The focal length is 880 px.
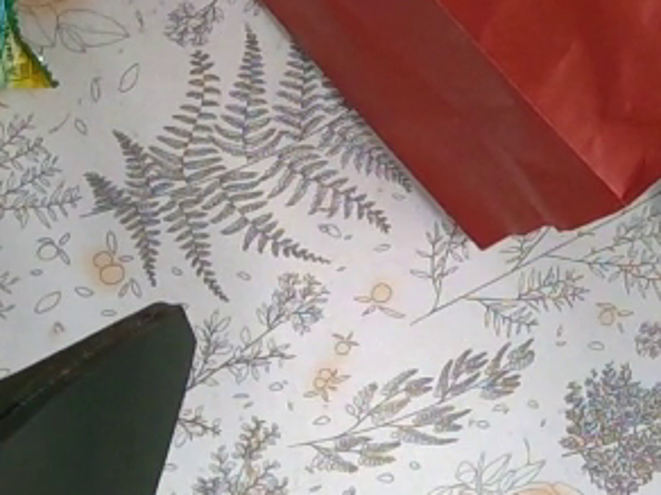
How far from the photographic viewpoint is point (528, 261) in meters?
0.388

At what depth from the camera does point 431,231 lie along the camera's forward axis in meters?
0.379

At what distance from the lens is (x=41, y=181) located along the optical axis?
0.349 m

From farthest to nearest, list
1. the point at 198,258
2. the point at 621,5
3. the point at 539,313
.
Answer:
the point at 539,313 → the point at 198,258 → the point at 621,5

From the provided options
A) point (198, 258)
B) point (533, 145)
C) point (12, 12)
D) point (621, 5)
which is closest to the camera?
point (621, 5)

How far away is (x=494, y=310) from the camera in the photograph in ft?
1.260

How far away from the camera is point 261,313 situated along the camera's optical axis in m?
0.364

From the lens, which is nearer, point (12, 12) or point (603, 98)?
point (603, 98)

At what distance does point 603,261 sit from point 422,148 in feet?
0.368

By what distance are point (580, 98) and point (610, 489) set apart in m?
0.219

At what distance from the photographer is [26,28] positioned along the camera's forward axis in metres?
0.348

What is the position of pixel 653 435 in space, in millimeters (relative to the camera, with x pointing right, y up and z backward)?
(151, -88, -398)

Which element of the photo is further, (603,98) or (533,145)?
(533,145)

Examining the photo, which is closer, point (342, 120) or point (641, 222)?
point (342, 120)

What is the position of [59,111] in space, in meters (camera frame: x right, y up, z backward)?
(-0.101, 0.052, -0.351)

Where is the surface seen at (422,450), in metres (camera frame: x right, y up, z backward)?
(0.040, -0.086, -0.377)

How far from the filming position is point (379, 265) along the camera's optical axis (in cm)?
37.4

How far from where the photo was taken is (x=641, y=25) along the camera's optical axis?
23.5cm

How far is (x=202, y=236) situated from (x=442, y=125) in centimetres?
10.9

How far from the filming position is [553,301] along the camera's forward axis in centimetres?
38.9

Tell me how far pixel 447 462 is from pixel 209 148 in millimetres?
165

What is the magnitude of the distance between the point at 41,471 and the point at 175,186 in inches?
10.20

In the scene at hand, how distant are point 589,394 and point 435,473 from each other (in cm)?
8.0
